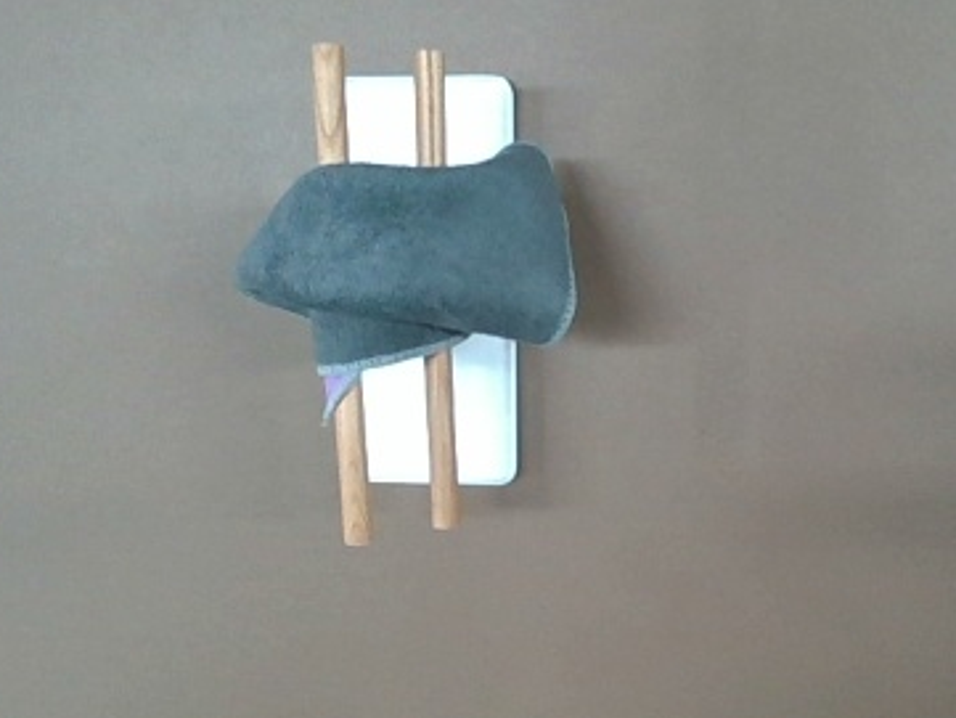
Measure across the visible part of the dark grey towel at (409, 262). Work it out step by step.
Actual size ≈ 14.9 cm
Endpoints: (273, 305), (564, 215)
Size in the image = √((564 - 273)² + (305 - 215)²) = 305 px
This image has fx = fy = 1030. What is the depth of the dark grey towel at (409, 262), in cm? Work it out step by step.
Distance from the camera = focal length × actual size / size in the image = 1030 × 14.9 / 305 = 50.3 cm
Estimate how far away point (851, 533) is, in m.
0.63
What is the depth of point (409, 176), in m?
0.47
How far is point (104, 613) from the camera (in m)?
0.67
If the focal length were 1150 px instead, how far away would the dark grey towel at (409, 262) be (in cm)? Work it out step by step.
Distance from the camera = focal length × actual size / size in the image = 1150 × 14.9 / 305 = 56.2 cm
